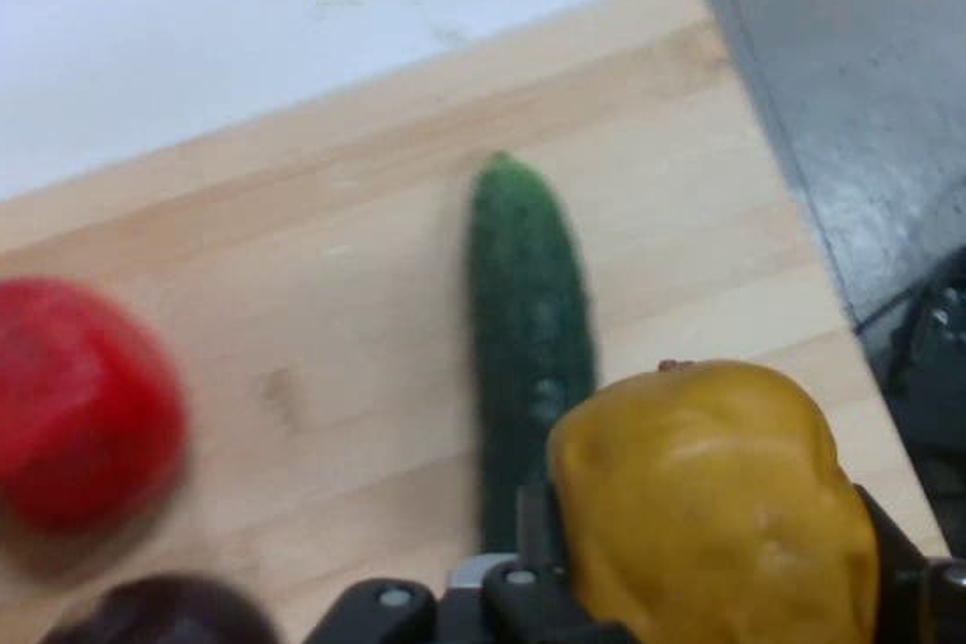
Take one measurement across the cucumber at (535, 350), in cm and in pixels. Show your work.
Real size ≈ 3.6 cm
Opposite edges: (473, 354), (594, 347)
Apparent size = √((594 − 473)² + (354 − 347)²) = 121 px
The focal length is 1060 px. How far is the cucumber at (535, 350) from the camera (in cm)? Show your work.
Distance from the camera = focal length × real size ÷ apparent size = 1060 × 3.6 ÷ 121 = 31.5 cm
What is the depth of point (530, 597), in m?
0.130
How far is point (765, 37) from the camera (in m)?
1.009
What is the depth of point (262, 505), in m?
0.355
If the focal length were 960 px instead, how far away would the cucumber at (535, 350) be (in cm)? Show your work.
Distance from the camera = focal length × real size ÷ apparent size = 960 × 3.6 ÷ 121 = 28.6 cm
